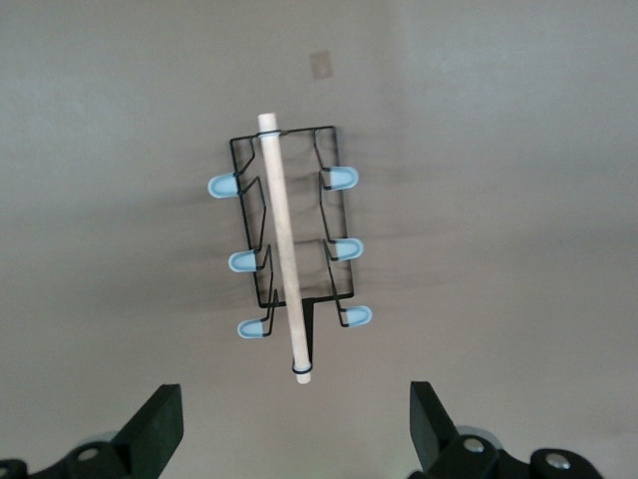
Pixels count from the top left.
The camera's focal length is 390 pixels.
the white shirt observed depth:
No white shirt visible.
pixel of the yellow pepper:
Not in this picture.
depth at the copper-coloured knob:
No copper-coloured knob in view.
